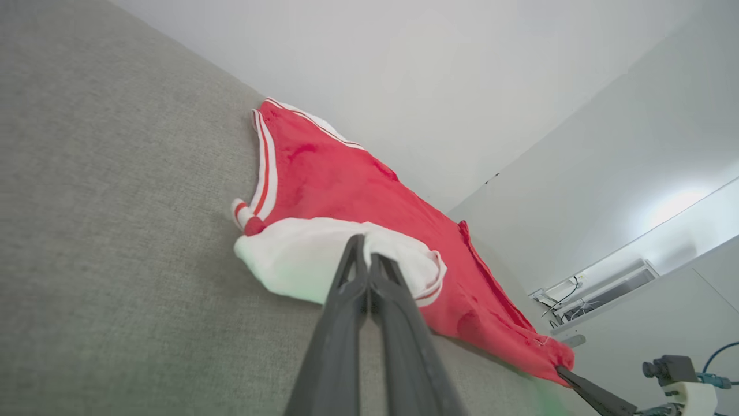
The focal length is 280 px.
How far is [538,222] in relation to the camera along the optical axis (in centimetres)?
101.8

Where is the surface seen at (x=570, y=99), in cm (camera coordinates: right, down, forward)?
(49.5, -23.8, 68.6)

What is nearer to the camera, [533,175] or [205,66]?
[205,66]

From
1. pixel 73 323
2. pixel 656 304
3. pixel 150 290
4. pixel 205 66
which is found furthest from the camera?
pixel 656 304

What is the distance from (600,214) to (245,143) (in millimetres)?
1281

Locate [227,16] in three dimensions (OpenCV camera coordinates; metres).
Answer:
(-0.226, -0.289, 0.447)

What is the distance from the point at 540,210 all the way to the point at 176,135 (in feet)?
3.48

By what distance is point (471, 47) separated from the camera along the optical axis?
1.819 ft

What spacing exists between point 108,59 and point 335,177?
0.692 feet

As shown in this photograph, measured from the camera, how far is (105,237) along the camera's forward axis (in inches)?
5.40

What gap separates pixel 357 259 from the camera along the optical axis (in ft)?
0.29

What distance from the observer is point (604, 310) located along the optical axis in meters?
1.29

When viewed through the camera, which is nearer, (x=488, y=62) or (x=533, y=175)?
(x=488, y=62)

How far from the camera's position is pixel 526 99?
0.66m

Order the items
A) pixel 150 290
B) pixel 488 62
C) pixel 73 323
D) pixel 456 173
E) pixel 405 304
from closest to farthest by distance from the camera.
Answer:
pixel 405 304 < pixel 73 323 < pixel 150 290 < pixel 488 62 < pixel 456 173

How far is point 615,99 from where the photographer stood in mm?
711

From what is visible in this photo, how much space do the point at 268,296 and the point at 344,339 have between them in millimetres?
131

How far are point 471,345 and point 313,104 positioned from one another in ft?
1.61

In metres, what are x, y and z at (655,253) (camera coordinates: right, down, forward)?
(1.877, 0.373, 1.783)

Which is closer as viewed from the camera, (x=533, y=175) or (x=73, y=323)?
(x=73, y=323)

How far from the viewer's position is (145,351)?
12.2 cm

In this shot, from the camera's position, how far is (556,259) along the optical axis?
123.1 centimetres

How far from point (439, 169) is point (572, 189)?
0.52 meters
